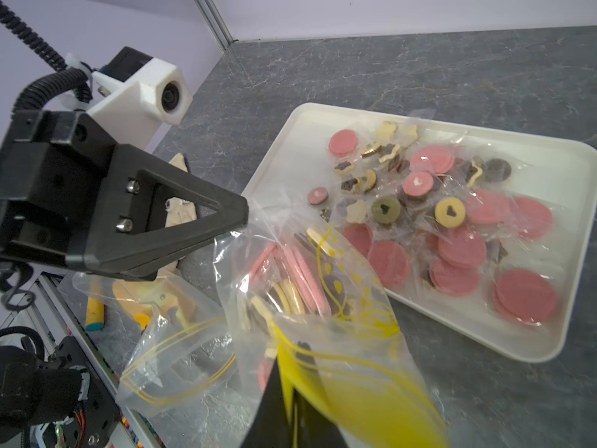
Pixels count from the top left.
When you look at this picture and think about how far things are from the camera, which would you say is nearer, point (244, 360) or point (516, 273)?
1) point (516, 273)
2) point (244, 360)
2)
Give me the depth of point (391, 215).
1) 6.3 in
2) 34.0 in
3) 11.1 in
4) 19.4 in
3)
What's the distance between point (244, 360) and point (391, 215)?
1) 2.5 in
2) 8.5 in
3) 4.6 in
2)
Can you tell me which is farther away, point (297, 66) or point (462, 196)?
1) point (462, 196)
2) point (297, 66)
2)
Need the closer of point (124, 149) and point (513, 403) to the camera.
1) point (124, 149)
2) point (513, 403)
1)
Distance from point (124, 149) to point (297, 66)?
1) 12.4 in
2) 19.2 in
2)
